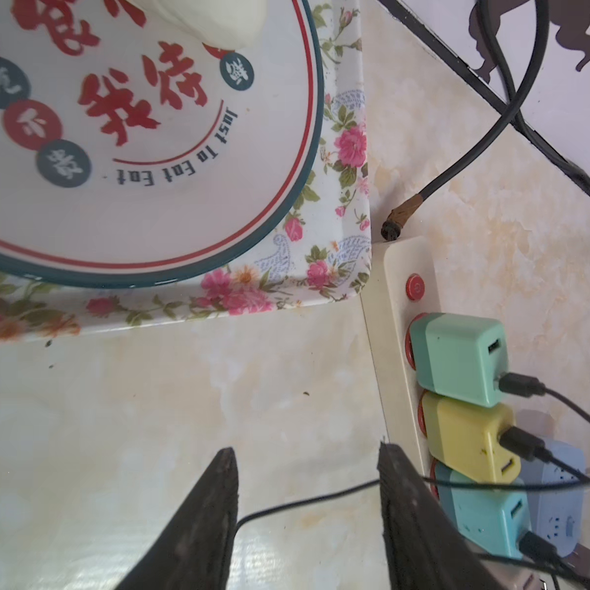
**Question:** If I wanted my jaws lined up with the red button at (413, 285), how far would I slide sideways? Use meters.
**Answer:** Best guess: 0.071 meters to the right.

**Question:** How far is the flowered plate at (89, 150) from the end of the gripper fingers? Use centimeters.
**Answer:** 14.5 centimeters away.

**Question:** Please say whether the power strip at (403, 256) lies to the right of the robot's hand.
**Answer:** yep

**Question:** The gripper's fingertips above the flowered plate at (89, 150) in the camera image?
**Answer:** Nope.

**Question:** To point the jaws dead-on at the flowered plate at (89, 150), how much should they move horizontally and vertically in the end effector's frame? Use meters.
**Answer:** The gripper should go 0.091 meters to the left and 0.072 meters up.

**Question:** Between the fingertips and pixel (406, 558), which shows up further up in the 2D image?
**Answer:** The fingertips are further up in the 2D image.

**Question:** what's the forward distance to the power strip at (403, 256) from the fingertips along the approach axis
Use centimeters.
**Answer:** Roughly 13.4 centimeters ahead of the tips.

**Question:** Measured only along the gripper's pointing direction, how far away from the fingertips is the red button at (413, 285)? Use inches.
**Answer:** 5.0 inches along the approach axis.

